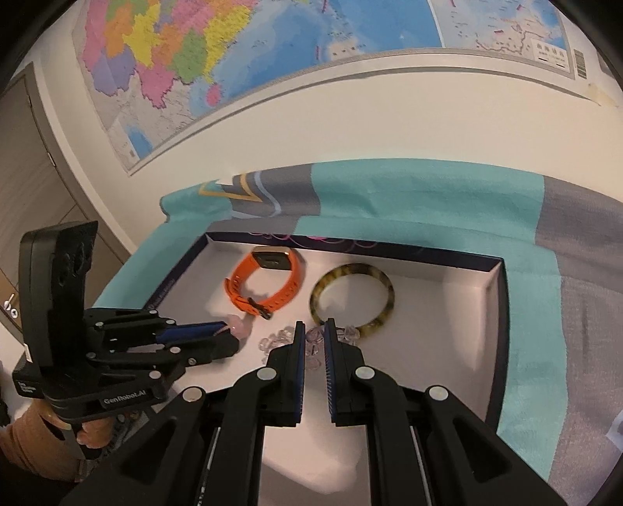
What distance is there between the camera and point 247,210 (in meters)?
0.36

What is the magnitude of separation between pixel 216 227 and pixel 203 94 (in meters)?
0.20

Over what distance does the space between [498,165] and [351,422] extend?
0.24 meters

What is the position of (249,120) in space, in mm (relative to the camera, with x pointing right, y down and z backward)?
(-82, -192, -258)

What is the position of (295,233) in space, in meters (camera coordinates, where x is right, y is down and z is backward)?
(-0.018, -0.037, -0.245)

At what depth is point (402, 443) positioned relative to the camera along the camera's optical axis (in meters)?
0.04

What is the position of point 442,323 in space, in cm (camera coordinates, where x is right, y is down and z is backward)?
(8.5, 3.5, -13.7)

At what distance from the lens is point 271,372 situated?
0.07 meters

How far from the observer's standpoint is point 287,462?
107 mm

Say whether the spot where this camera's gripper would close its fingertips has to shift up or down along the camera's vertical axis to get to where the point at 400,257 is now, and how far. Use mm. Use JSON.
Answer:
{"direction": "up", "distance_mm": 45}

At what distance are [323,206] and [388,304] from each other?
17.0 centimetres

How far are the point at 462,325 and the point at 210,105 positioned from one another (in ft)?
1.25

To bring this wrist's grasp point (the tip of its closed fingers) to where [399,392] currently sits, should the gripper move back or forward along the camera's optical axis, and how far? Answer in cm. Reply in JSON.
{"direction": "back", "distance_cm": 6.7}

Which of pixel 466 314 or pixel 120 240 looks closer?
pixel 466 314

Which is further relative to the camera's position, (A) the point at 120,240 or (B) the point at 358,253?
(A) the point at 120,240

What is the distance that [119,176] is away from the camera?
22.36 inches

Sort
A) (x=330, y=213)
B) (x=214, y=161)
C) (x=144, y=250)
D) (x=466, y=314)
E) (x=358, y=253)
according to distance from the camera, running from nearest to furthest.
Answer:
1. (x=466, y=314)
2. (x=358, y=253)
3. (x=330, y=213)
4. (x=214, y=161)
5. (x=144, y=250)

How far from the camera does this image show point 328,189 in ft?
0.86

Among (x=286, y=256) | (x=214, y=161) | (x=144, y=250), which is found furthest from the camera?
(x=144, y=250)

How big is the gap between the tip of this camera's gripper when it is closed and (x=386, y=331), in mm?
51

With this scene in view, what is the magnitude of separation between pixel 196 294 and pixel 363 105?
263 mm

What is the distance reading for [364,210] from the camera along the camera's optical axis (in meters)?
0.26

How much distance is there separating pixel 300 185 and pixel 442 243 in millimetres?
179

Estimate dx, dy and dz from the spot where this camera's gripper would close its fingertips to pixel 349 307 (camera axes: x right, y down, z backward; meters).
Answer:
(0.025, -0.009, -0.040)

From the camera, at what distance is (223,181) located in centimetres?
34.8

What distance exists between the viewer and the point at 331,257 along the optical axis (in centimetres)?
19.3

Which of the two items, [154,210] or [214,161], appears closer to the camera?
[214,161]
